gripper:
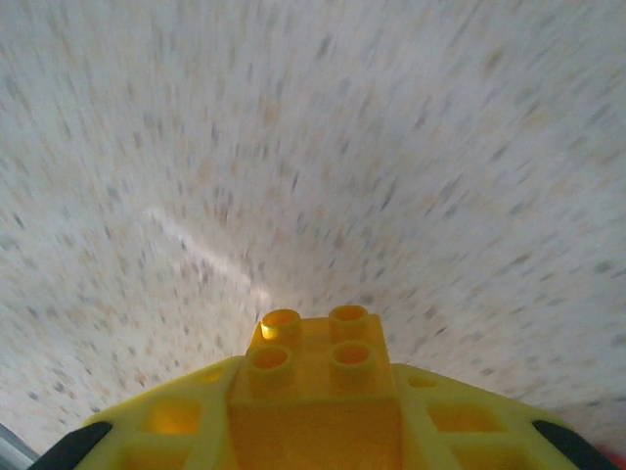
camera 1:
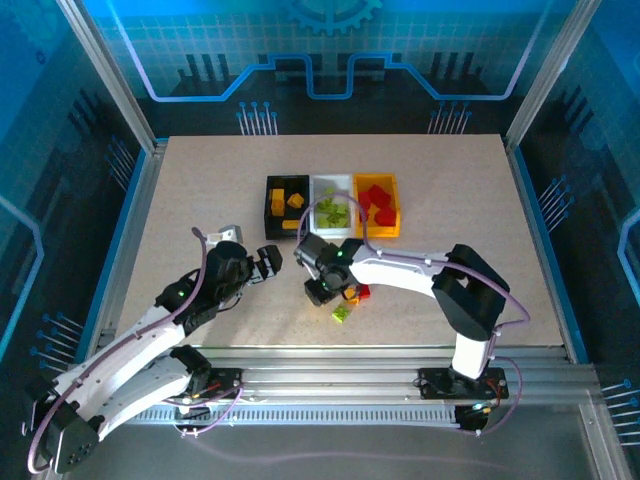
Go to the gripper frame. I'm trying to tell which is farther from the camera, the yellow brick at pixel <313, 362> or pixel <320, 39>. pixel <320, 39>
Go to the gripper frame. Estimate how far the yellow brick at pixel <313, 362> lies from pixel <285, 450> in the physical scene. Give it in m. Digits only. 0.017
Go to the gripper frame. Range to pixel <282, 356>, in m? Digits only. 0.079
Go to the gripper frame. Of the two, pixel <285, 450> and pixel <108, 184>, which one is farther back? pixel <108, 184>
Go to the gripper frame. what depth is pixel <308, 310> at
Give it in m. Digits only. 0.126
